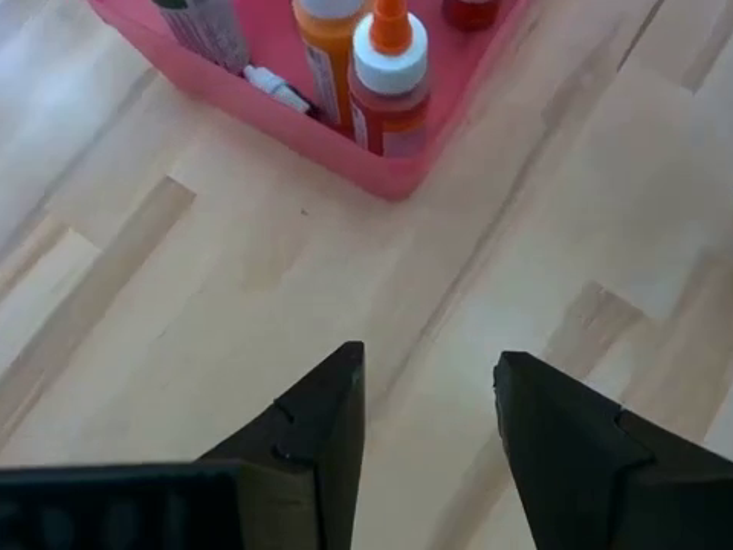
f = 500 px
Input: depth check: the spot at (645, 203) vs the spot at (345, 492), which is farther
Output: spot at (645, 203)
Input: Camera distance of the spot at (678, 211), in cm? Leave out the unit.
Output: 25.6
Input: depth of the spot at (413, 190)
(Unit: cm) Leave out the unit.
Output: 25.9
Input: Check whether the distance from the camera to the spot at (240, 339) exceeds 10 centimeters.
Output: yes
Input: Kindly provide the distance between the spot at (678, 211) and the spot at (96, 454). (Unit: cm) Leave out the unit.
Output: 32.2
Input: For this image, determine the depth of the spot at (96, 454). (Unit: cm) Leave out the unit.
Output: 24.4
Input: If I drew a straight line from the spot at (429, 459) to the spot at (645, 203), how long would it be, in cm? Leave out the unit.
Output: 17.5
